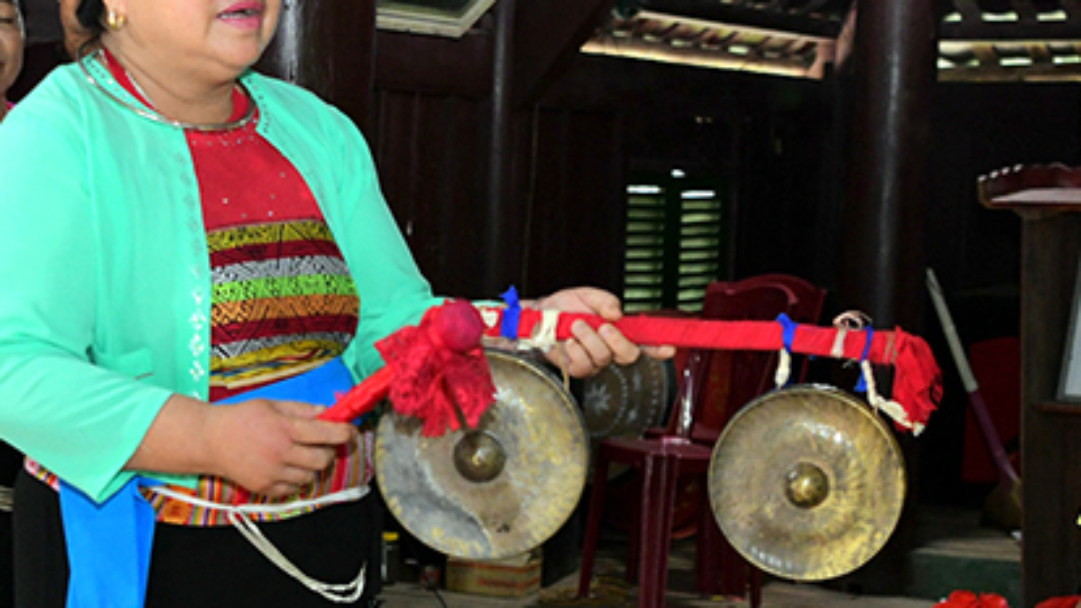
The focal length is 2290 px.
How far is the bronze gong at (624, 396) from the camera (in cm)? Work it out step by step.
Opposite edges: (582, 417), (675, 380)
Real span ≈ 33.7 cm
Span in the image = √((675 − 582)² + (417 − 380)²) = 100 px
Distance = focal length × real span / span in the image = 2290 × 33.7 / 100 = 771.7 cm
